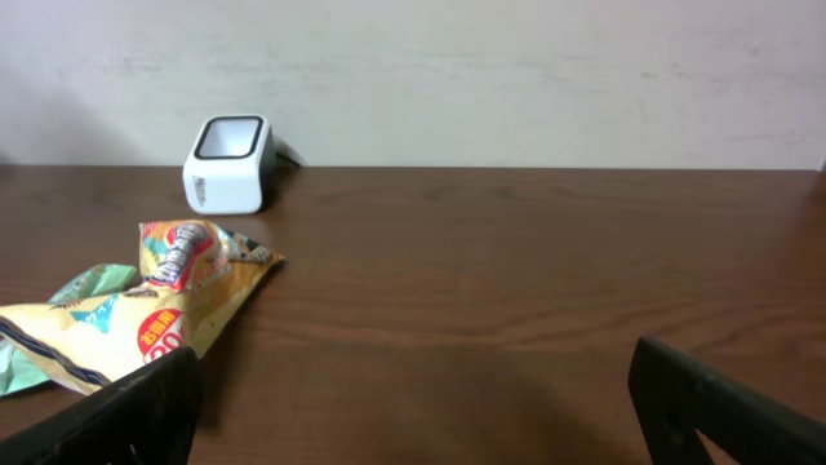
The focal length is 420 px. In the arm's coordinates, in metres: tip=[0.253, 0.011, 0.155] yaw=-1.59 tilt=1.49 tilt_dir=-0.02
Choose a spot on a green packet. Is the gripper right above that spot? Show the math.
Green packet: at (105, 279)
Where the gripper would land: below the picture
Error right in the picture ≈ -0.260 m
Error up in the picture ≈ 0.218 m
Picture right, in the arm's axes = (cos(yaw), sin(yaw)) = (cos(-1.59), sin(-1.59)) = (-0.019, -1.000)
Picture up, in the arm's axes = (-sin(yaw), cos(yaw)) = (1.000, -0.019)
Move = error right × picture right + error up × picture up = -0.260 × (-0.019, -1.000) + 0.218 × (1.000, -0.019) = (0.223, 0.256) m
Goal = tip + move = (0.253, 0.011) + (0.223, 0.256) = (0.476, 0.267) m
Length of the move = √(0.223² + 0.256²) = 0.340 m
Lined up (within 0.02 m)? 0.340 ≥ 0.02, so no
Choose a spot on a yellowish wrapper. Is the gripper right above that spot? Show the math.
Yellowish wrapper: at (93, 337)
Where the gripper would land: below the picture
Error right in the picture ≈ -0.175 m
Error up in the picture ≈ 0.103 m
Picture right, in the arm's axes = (cos(yaw), sin(yaw)) = (cos(-1.59), sin(-1.59)) = (-0.019, -1.000)
Picture up, in the arm's axes = (-sin(yaw), cos(yaw)) = (1.000, -0.019)
Move = error right × picture right + error up × picture up = -0.175 × (-0.019, -1.000) + 0.103 × (1.000, -0.019) = (0.106, 0.173) m
Goal = tip + move = (0.253, 0.011) + (0.106, 0.173) = (0.359, 0.184) m
Length of the move = √(0.106² + 0.173²) = 0.203 m
Lined up (within 0.02 m)? 0.203 ≥ 0.02, so no
